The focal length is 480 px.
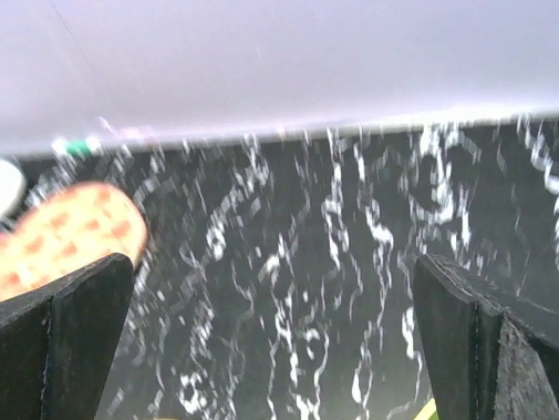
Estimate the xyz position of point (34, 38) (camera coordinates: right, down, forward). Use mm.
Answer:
(-335, -235, 665)

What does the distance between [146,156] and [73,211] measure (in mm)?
141

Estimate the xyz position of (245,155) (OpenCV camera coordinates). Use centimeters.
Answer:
(-5.0, -8.1, 71.6)

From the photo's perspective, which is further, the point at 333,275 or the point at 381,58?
the point at 381,58

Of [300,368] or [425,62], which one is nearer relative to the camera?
[300,368]

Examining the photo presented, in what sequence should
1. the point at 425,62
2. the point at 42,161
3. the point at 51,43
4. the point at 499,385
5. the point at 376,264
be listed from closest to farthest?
the point at 499,385 → the point at 376,264 → the point at 425,62 → the point at 51,43 → the point at 42,161

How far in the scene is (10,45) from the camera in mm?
680

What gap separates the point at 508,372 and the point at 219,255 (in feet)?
1.834

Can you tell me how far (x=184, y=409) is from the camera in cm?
53.1

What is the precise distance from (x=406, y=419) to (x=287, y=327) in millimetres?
161

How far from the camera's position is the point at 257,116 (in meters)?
0.733

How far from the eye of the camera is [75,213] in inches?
26.99

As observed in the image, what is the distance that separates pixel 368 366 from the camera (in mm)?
509

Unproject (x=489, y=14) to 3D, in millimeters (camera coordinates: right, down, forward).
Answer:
(247, -228, 549)

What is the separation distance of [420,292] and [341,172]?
0.524m

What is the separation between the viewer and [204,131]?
0.757 metres

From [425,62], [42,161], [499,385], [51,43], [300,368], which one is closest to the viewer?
[499,385]

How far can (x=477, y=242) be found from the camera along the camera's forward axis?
555 mm

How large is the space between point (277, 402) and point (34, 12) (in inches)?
22.46

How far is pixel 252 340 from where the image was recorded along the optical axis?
1.824ft

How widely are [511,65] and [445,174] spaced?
0.162 m

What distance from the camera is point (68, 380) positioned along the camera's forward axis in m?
0.107

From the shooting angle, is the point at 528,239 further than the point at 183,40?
No
